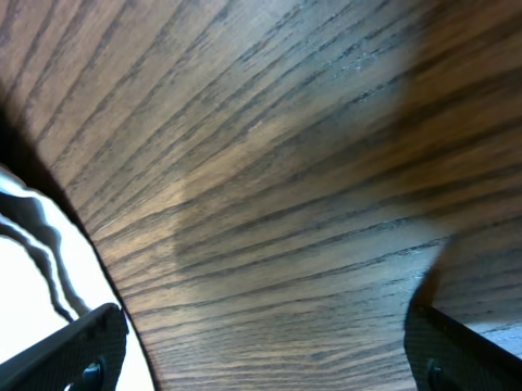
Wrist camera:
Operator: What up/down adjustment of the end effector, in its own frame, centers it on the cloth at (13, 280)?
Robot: down by 2.4cm
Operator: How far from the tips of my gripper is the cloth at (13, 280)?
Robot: approximately 11.8cm
